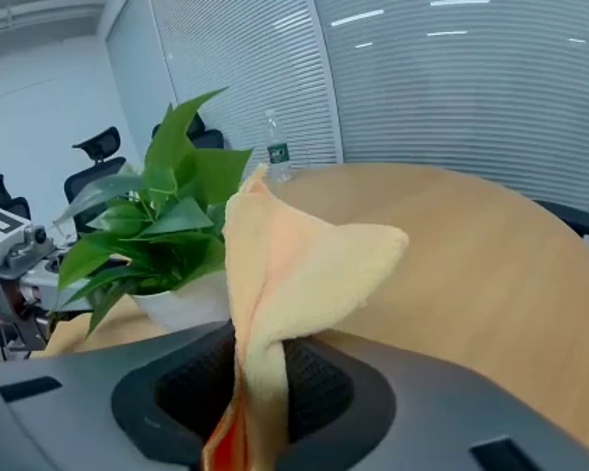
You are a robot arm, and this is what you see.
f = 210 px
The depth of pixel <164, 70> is 105.6 centimeters.
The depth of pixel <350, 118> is 78.2 centimeters.
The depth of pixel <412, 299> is 22.6 centimeters.
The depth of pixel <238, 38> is 75.8 centimeters.
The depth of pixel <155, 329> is 22.3 centimeters.
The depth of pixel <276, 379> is 8.7 centimeters.
